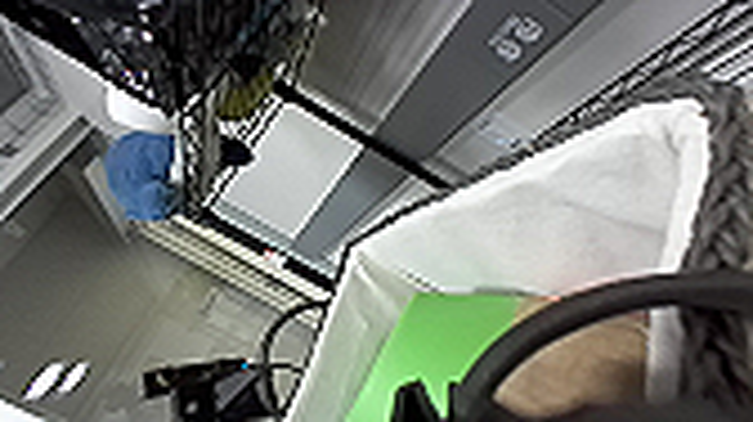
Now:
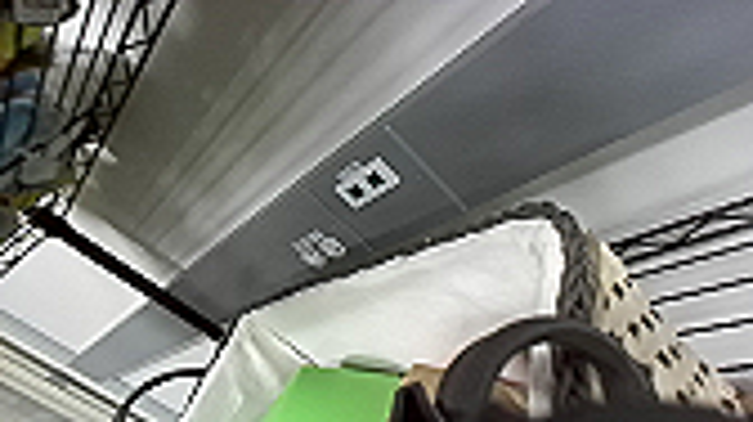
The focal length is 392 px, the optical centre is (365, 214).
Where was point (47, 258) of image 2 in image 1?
[273, 144]
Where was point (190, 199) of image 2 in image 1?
[388, 40]
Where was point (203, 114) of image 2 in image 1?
out of view
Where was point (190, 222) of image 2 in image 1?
[387, 66]
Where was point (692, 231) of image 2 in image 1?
out of view
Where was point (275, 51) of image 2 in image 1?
out of view
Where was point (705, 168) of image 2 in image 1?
out of view
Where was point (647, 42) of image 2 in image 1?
out of view
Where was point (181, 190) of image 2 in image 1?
[381, 33]
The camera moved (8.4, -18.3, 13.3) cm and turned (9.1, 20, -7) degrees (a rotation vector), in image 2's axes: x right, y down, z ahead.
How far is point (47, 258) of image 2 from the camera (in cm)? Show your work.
Match in image 1: (273, 144)
Lens distortion: small
Corrected for the turn = (273, 144) rotated by (-9.1, -20, 7) degrees = (120, 180)
Disparity in y = 180 - 258 = -78 px
Pixels from centre = 180 - 214 = -34 px
Depth = (focal length * move down - pixels from centre * move ahead) / disparity = (392 * (-18.3) - (-34) * 13.3) / (-78) = (-7173.6 - (-452.2)) / (-78) = -6721.4 / (-78) = 86.2 cm
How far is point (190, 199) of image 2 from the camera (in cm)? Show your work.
Match in image 1: (388, 40)
Lens distortion: small
Corrected for the turn = (388, 40) rotated by (-9.1, -20, 7) degrees = (268, 102)
Disparity in y = 102 - 199 = -97 px
Pixels from centre = 102 - 214 = -112 px
Depth = (focal length * move down - pixels from centre * move ahead) / disparity = (392 * (-18.3) - (-112) * 13.3) / (-97) = (-7173.6 - (-1489.6)) / (-97) = -5684 / (-97) = 58.6 cm
